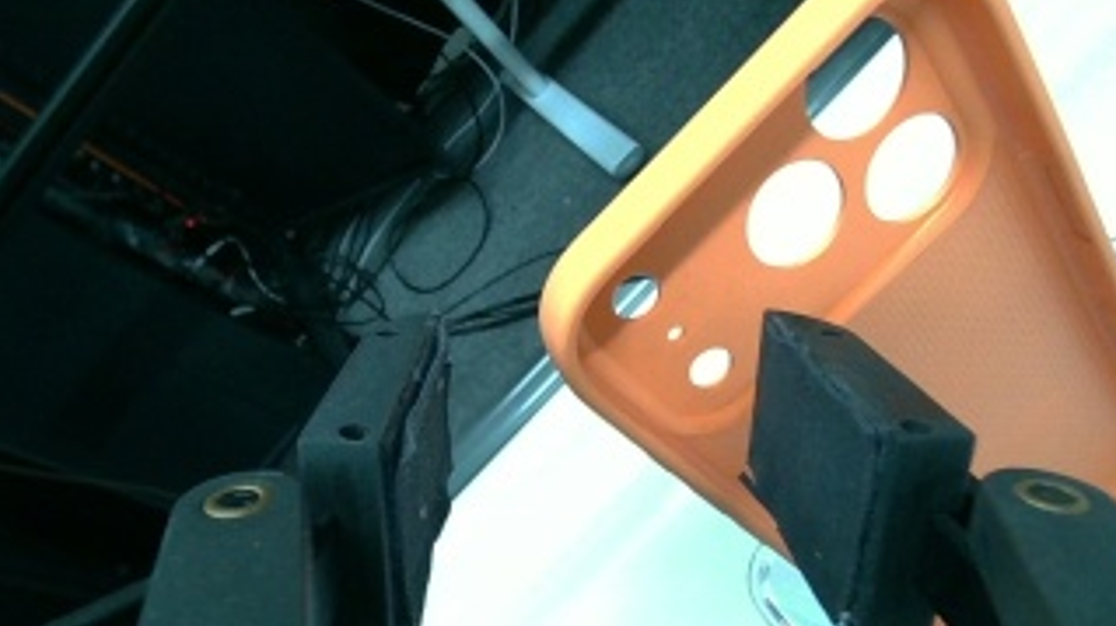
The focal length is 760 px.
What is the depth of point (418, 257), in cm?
157.9
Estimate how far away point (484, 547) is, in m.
0.32
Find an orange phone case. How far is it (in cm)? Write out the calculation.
Pixel: (970, 278)
Edges: (604, 415), (1090, 207)
Apparent span = √((1090 - 604)² + (415 - 207)²) = 529 px
Actual span ≈ 8.1 cm
Distance = focal length · actual span / apparent span = 760 · 8.1 / 529 = 11.6 cm
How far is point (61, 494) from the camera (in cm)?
103.9
